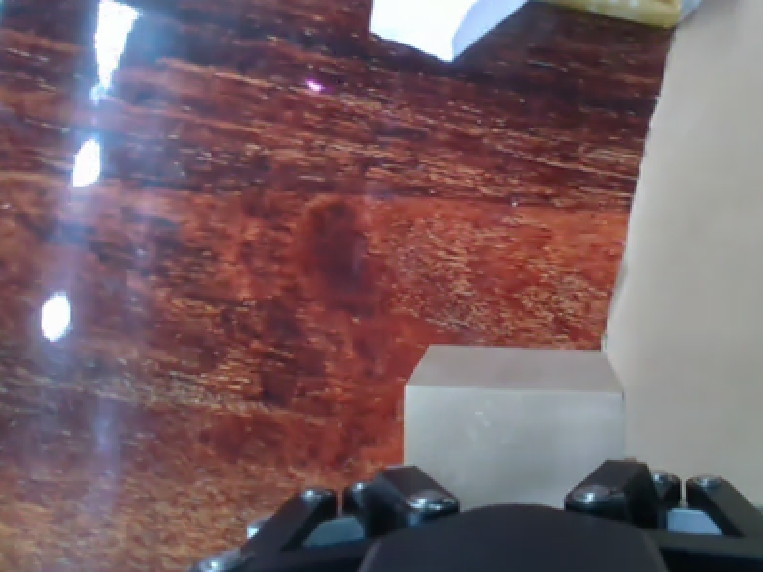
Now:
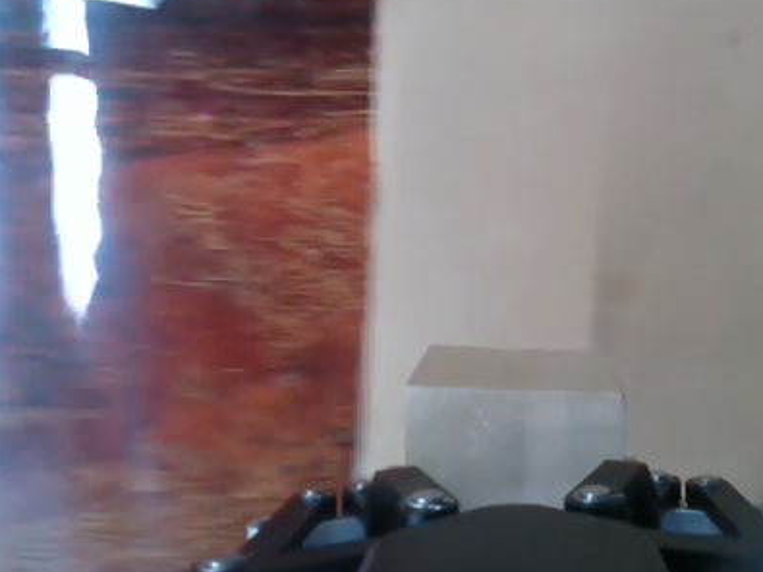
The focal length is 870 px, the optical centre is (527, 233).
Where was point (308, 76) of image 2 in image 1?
[575, 150]
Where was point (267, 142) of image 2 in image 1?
[527, 204]
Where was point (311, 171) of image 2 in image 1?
[561, 239]
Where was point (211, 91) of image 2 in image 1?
[485, 148]
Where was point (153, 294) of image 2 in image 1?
[394, 322]
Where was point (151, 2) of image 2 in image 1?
[452, 56]
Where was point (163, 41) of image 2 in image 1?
[451, 93]
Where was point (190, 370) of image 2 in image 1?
hidden
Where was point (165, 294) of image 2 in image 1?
[404, 324]
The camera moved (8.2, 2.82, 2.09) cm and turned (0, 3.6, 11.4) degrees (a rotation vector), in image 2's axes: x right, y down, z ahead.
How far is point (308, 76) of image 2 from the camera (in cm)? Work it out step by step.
Same point in image 1: (575, 150)
Lens distortion: small
With the camera's turn undone = (575, 150) rotated by (0, -3.6, -11.4) degrees = (503, 148)
Shift in x = 503 - 308 = 195 px
Pixels from centre = 503 - 527 = -24 px
Depth = (focal length × move right - pixels from centre × move ahead) / shift = (870 × 8.2 - (-24) × 2.09) / 195 = (7134 - (-50.16)) / 195 = 7184.16 / 195 = 36.8 cm
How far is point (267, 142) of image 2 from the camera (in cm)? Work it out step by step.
Same point in image 1: (527, 204)
Lens distortion: small
With the camera's turn undone = (527, 204) rotated by (0, -3.6, -11.4) degrees = (467, 210)
Shift in x = 467 - 267 = 200 px
Pixels from centre = 467 - 527 = -60 px
Depth = (focal length × move right - pixels from centre × move ahead) / shift = (870 × 8.2 - (-60) × 2.09) / 200 = (7134 - (-125.4)) / 200 = 7259.4 / 200 = 36.3 cm
